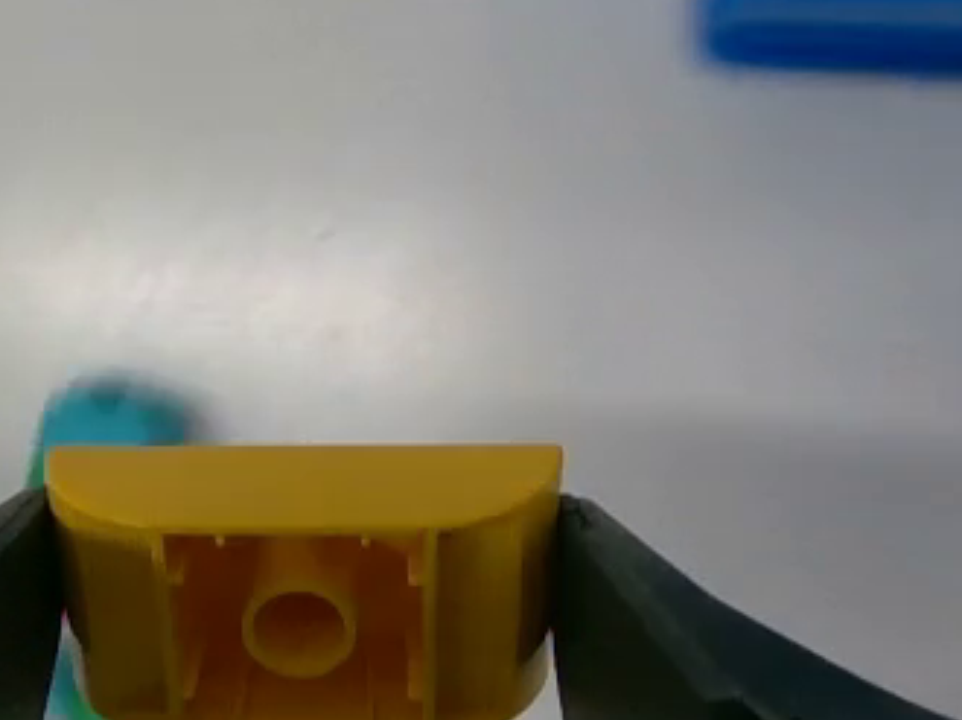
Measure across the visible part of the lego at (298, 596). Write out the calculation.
Real size ~ 5.4 cm
Opposite edges: (68, 596), (540, 596)
Apparent size = 540 - 68 = 472 px
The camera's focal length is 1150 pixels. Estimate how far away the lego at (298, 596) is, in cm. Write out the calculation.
Distance = focal length * real size / apparent size = 1150 * 5.4 / 472 = 13.2 cm
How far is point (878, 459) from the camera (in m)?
0.299
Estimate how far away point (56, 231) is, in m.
0.348
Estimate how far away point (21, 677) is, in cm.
12.8
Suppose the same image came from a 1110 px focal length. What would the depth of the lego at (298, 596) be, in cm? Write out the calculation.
Distance = focal length * real size / apparent size = 1110 * 5.4 / 472 = 12.7 cm
